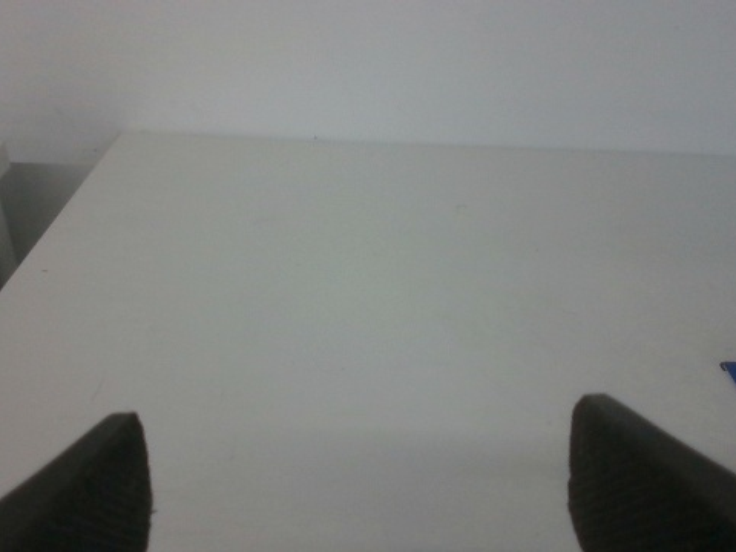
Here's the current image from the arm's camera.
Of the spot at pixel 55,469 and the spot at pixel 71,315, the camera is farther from the spot at pixel 71,315.
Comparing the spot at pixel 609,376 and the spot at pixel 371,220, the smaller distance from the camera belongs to the spot at pixel 609,376.
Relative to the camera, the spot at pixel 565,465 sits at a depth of 310 mm.
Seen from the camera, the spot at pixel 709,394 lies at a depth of 355 mm.
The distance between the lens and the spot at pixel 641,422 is 104 mm.
